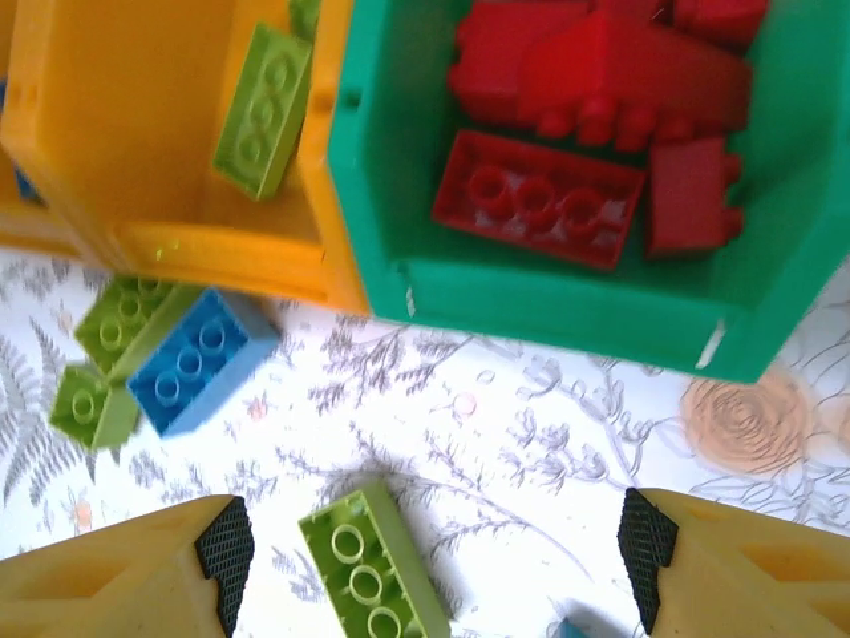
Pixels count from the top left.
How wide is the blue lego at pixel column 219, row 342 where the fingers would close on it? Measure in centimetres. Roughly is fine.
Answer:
4 cm
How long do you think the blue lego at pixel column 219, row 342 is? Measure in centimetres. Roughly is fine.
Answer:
7 cm
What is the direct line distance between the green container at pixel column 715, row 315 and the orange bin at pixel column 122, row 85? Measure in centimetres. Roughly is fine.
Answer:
22 cm
